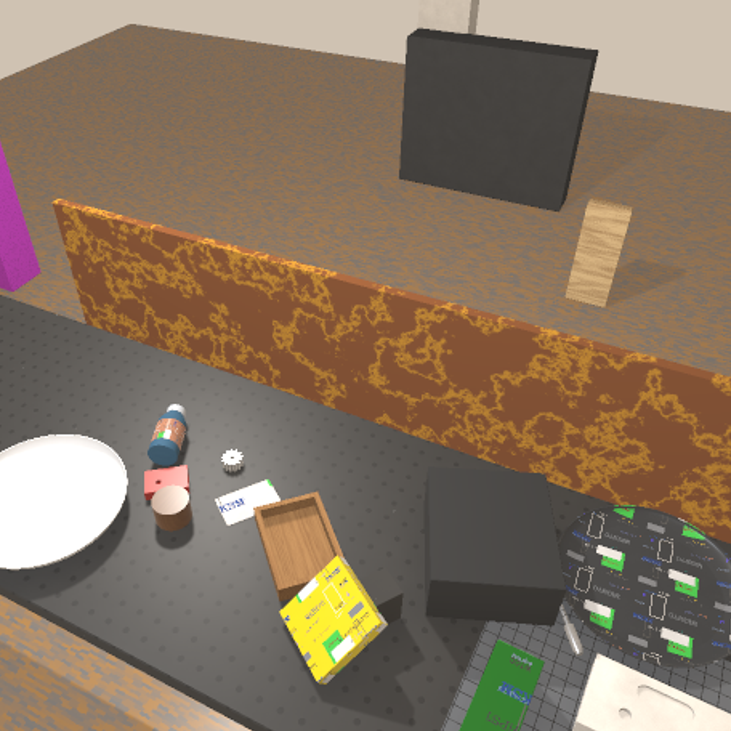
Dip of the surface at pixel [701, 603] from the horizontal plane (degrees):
0
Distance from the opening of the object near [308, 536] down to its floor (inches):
0.8
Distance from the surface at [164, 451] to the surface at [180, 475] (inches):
1.8
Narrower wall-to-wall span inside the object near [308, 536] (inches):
3.1
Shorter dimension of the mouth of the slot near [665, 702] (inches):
0.8
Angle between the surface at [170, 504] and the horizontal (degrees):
1
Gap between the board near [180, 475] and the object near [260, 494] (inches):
1.6
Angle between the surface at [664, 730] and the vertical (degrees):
90
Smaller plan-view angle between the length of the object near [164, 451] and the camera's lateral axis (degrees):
88
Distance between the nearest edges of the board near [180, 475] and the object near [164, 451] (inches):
0.5
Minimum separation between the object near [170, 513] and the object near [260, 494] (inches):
1.4
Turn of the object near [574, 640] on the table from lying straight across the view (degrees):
81
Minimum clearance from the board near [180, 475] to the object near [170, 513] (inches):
0.4
